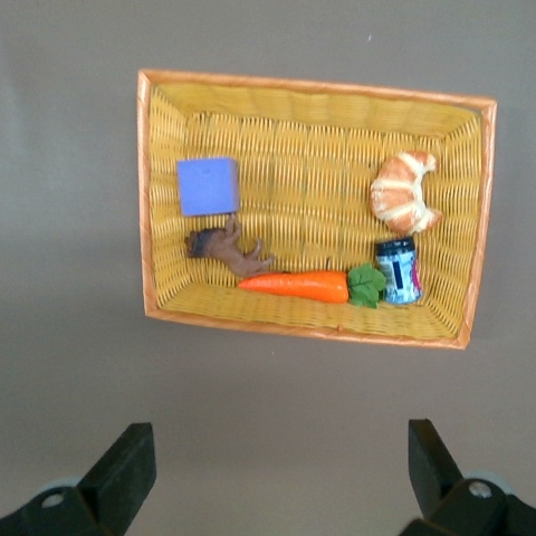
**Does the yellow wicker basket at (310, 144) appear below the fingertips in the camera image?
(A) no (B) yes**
A

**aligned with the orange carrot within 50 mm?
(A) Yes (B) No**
A

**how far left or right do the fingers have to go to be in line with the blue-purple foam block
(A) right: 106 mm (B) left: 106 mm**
B

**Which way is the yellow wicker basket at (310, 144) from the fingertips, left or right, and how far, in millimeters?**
right: 13 mm

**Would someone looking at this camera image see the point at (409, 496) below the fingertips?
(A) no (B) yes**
B

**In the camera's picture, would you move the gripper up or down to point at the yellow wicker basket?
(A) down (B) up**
B

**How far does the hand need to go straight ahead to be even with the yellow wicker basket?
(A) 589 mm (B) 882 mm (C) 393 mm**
C

